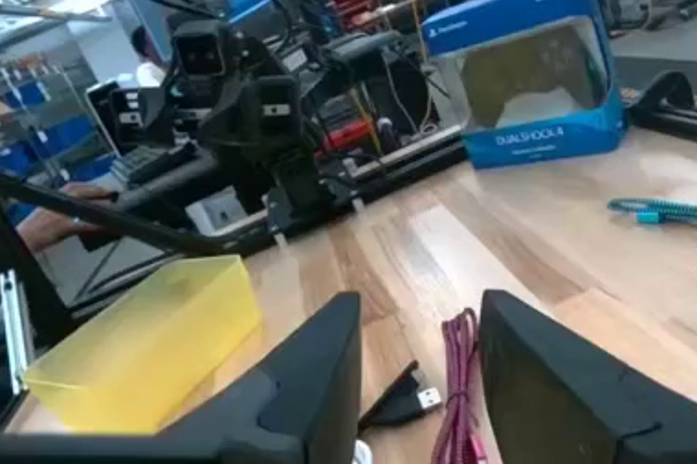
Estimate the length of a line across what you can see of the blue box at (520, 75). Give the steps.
Physical size ≈ 17.7 cm
Edge pixels: (449, 93), (609, 53)
Size in the image = √((609 − 449)² + (93 − 53)²) = 165 px
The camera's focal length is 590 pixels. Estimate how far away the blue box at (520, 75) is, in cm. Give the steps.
Depth = focal length × physical size ÷ size in the image = 590 × 17.7 ÷ 165 = 63.3 cm
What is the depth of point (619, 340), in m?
0.35
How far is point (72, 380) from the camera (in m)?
0.53
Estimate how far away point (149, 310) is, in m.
0.62
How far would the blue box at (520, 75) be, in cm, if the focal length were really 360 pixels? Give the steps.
Depth = focal length × physical size ÷ size in the image = 360 × 17.7 ÷ 165 = 38.6 cm
